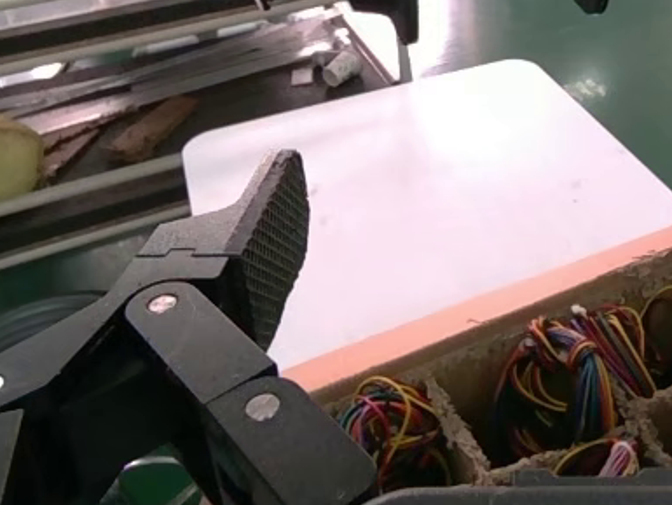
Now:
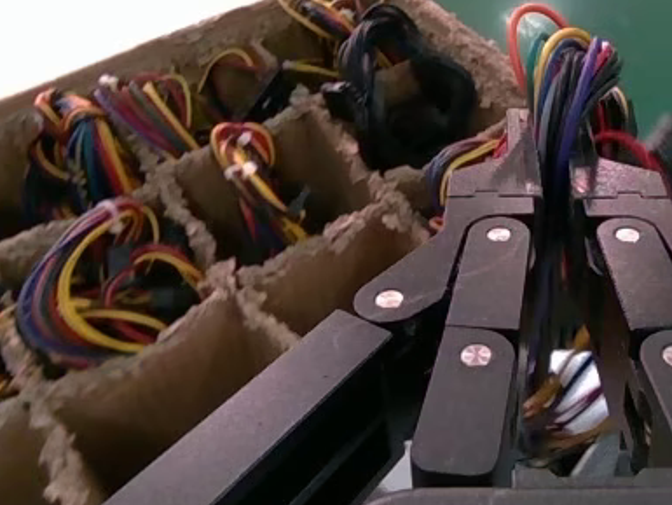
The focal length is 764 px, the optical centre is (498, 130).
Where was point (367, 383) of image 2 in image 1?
on the gripper
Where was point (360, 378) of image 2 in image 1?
on the gripper
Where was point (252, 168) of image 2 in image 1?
out of view
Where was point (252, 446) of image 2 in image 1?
on the gripper
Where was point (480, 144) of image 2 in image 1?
out of view
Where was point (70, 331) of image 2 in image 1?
out of view
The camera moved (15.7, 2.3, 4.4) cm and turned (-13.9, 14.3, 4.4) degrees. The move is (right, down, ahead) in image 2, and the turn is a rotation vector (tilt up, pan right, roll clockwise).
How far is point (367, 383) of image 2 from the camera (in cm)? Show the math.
Same point in image 1: it moves with the camera, so can't triangulate
Estimated depth ≈ 9.3 cm
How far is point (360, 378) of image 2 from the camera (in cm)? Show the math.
Same point in image 1: it moves with the camera, so can't triangulate
Estimated depth ≈ 9.1 cm
